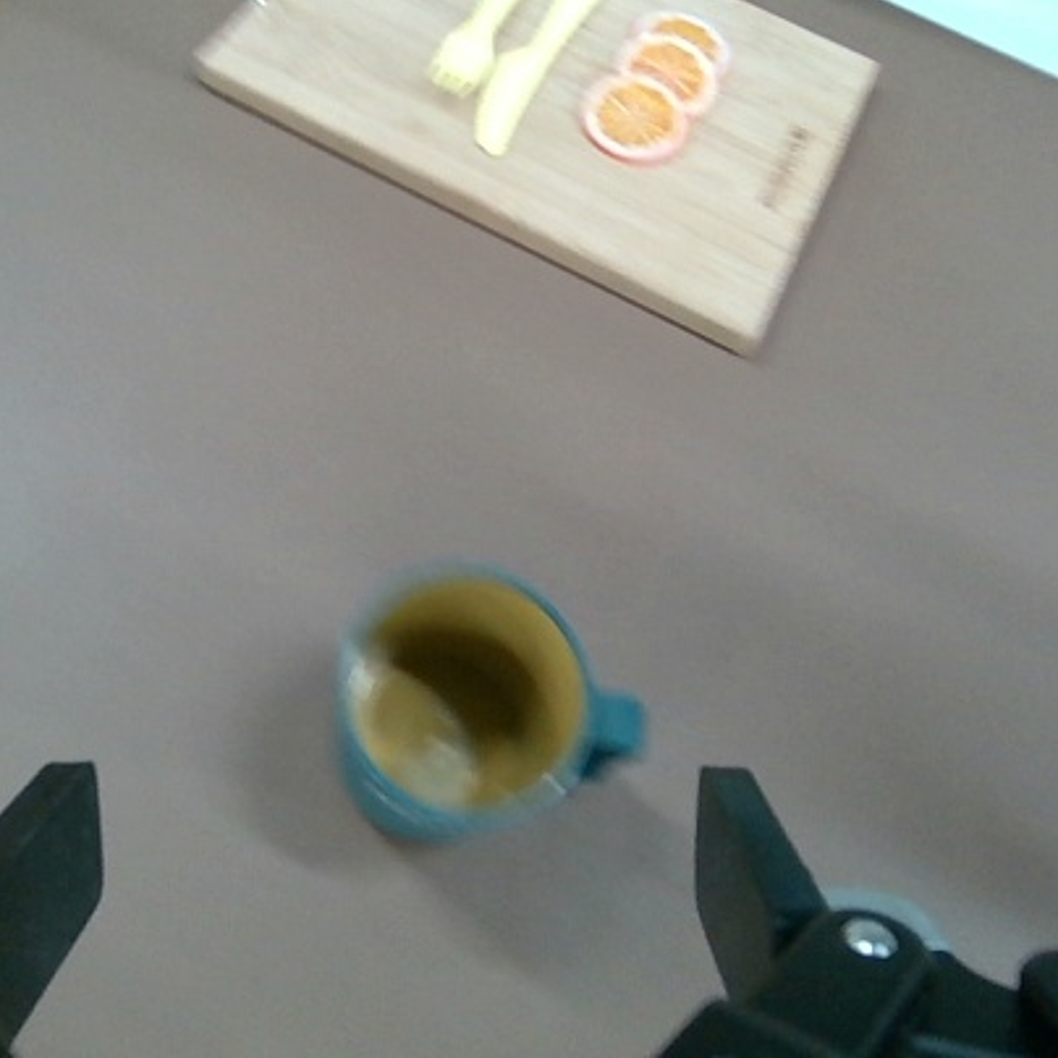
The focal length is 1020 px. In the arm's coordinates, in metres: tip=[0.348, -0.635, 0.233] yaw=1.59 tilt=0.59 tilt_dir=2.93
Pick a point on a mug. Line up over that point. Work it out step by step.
Mug: at (467, 703)
Where the gripper would land: (342, 912)
Gap right in the picture ≈ 0.046 m
Gap up in the picture ≈ 0.077 m
Picture right, in the arm's axes = (cos(yaw), sin(yaw)) = (cos(1.59), sin(1.59)) = (-0.019, 1.000)
Picture up, in the arm's axes = (-sin(yaw), cos(yaw)) = (-1.000, -0.019)
Move = gap right × picture right + gap up × picture up = 0.046 × (-0.019, 1.000) + 0.077 × (-1.000, -0.019) = (-0.078, 0.045) m
New position = tip + move = (0.348, -0.635) + (-0.078, 0.045) = (0.270, -0.590) m
Length of the move = √((-0.078)² + 0.045²) = 0.090 m
Already lined up (within 0.02 m)? 0.090 ≥ 0.02, so no
